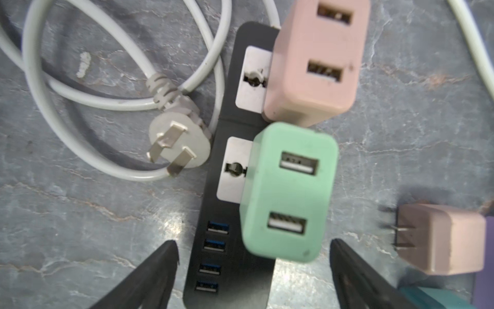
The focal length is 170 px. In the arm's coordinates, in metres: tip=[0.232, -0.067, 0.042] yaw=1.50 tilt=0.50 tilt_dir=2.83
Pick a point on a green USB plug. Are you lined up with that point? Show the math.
Green USB plug: at (294, 155)
Where the gripper would land: (247, 247)
Error right in the picture: about 0.010 m
Error up in the picture: about 0.050 m
Picture right, in the arm's axes = (cos(yaw), sin(yaw)) = (cos(1.50), sin(1.50)) = (0.071, 0.997)
Picture up, in the arm's axes = (-sin(yaw), cos(yaw)) = (-0.997, 0.071)
Move = error right * picture right + error up * picture up = 0.010 * (0.071, 0.997) + 0.050 * (-0.997, 0.071) = (-0.049, 0.014) m
New position = tip + move = (0.232, -0.067) + (-0.049, 0.014) = (0.183, -0.053) m
Distance to move = sqrt((-0.049)^2 + 0.014^2) = 0.051 m
Lined up (within 0.02 m)? 0.051 >= 0.02, so no
